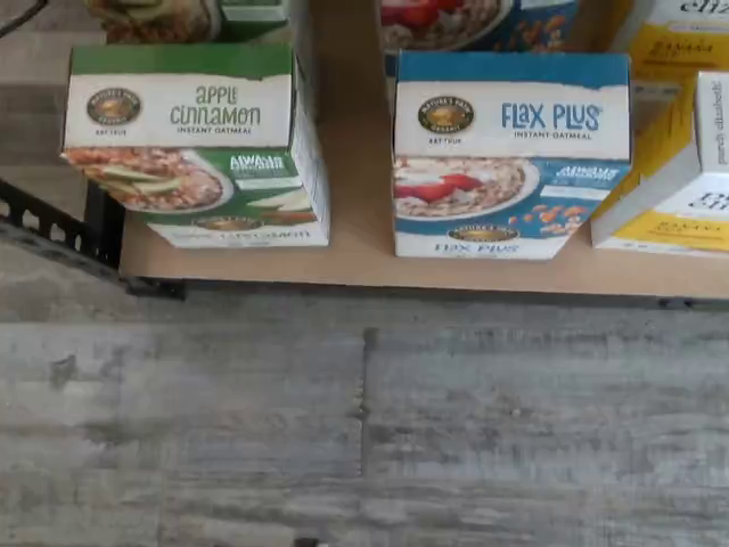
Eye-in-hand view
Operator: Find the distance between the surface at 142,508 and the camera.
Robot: Around 62.2 centimetres.
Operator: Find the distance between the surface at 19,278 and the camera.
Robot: Around 66.3 centimetres.
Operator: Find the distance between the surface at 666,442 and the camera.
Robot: Around 60.7 centimetres.
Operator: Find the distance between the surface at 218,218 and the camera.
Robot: Around 47.3 centimetres.
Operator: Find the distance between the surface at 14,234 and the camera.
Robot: Around 40.5 centimetres.
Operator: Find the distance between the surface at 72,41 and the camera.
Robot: Around 70.4 centimetres.
